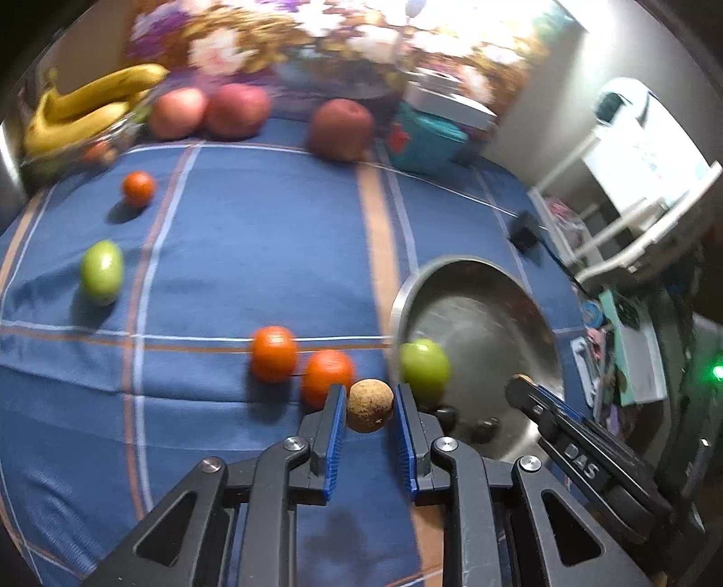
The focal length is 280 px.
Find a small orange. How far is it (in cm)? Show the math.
Pixel: (274, 345)
Opposite edges: (273, 325), (273, 382)
Size in the image = 382 - 325 = 57 px
Actual size ≈ 3.6 cm
Distance from the camera = focal length × actual size / size in the image = 280 × 3.6 / 57 = 17.7 cm
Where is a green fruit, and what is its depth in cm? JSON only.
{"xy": [425, 363], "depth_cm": 19.5}
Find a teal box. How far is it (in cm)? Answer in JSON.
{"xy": [423, 141], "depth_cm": 29.3}
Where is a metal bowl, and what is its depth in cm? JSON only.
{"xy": [460, 302], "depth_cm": 27.7}
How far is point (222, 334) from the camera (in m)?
0.178
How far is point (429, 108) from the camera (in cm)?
26.2
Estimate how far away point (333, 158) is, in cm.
28.2
